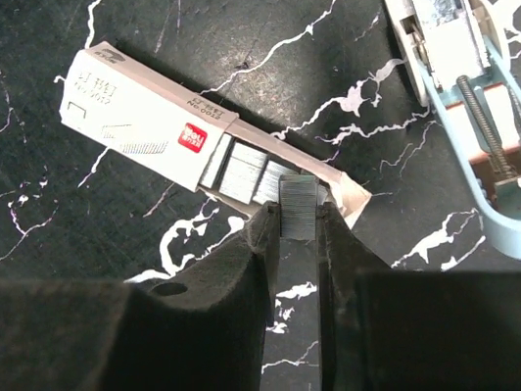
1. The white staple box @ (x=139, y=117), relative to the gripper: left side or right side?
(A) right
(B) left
B
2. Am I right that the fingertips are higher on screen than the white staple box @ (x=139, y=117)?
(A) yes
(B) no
B
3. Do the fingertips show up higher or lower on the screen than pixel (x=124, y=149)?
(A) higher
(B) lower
B
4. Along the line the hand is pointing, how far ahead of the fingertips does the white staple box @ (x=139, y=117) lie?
20 mm
